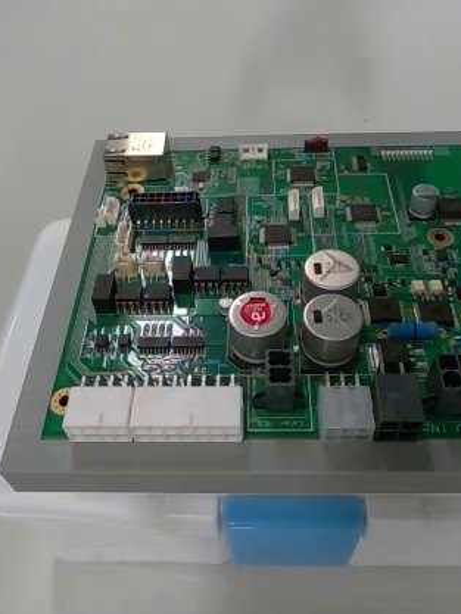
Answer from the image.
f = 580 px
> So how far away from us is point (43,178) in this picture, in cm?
about 50.6 cm
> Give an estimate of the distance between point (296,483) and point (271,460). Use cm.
about 1.0 cm
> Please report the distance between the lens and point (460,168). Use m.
about 0.239 m
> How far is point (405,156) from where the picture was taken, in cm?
about 24.6 cm
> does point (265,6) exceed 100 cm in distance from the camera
no
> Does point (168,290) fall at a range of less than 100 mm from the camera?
no
